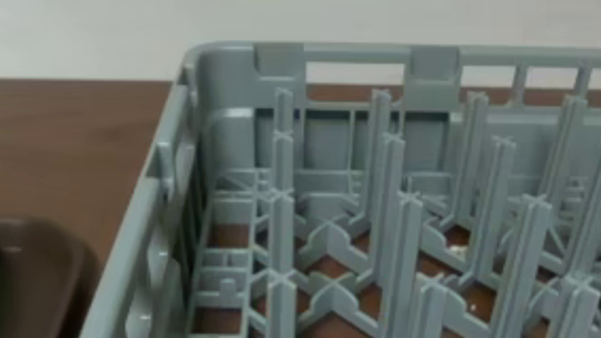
the surface at (x=591, y=96) depth from viewpoint (millimetres):
457
depth reading for the surface at (x=406, y=103) (millimetres):
431
depth to the surface at (x=574, y=260) (millimetres):
371
the surface at (x=336, y=205) depth value (millimetres):
419
dist the surface at (x=538, y=37) to the surface at (x=591, y=96) (millimetres):
160
camera-to-surface at (x=22, y=226) distance (millimetres):
396
estimated depth of the surface at (x=283, y=30) (millimetres):
597
the surface at (x=538, y=37) range from camera (millimetres):
602
